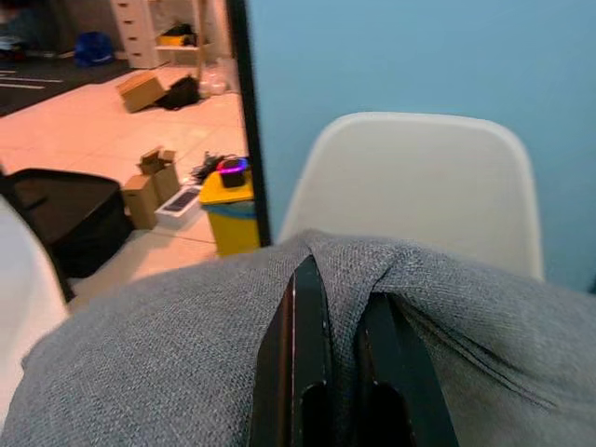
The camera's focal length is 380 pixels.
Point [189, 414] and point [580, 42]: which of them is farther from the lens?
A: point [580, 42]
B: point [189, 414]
A: point [580, 42]
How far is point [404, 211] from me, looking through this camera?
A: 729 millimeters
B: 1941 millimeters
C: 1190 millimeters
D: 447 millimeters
D: 447 millimeters
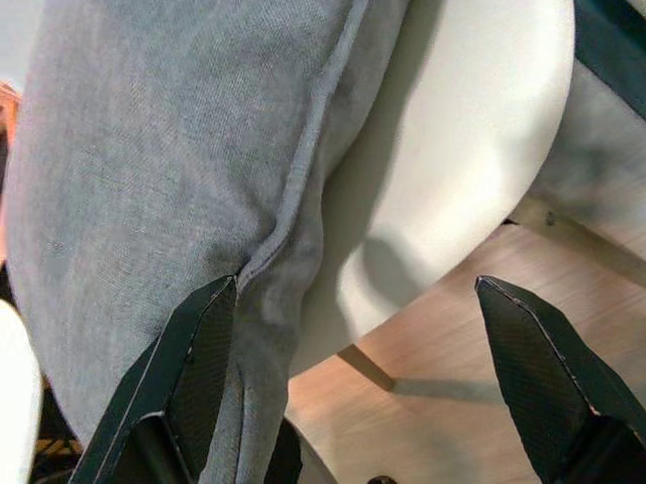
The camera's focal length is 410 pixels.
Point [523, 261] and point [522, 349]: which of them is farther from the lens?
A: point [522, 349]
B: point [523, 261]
B: point [523, 261]
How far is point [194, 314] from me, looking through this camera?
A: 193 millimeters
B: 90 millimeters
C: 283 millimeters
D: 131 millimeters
B: 90 millimeters
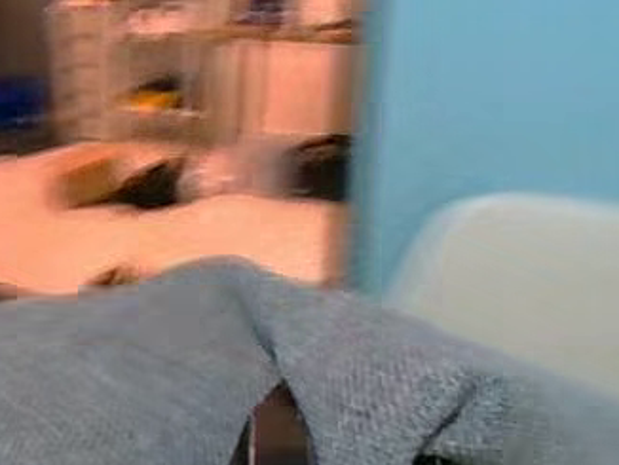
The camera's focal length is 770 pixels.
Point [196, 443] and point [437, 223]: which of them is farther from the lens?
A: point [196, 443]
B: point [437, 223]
B: point [437, 223]
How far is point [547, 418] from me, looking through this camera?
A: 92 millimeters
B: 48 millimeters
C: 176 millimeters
A: 92 millimeters
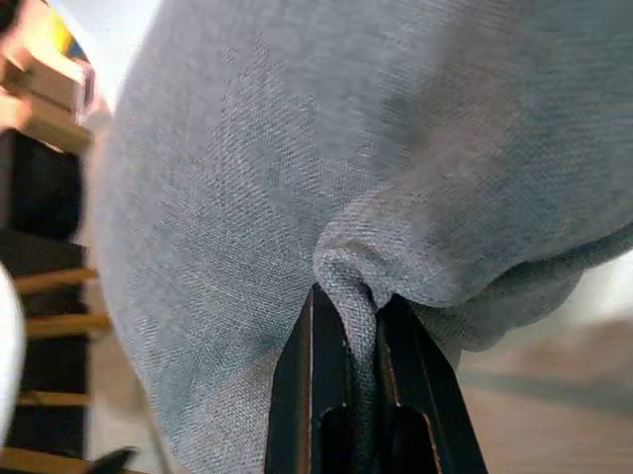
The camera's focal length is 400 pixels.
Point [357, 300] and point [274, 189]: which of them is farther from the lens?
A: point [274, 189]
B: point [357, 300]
A: point [274, 189]
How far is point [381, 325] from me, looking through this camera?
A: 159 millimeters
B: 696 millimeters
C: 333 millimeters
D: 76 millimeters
D: 76 millimeters
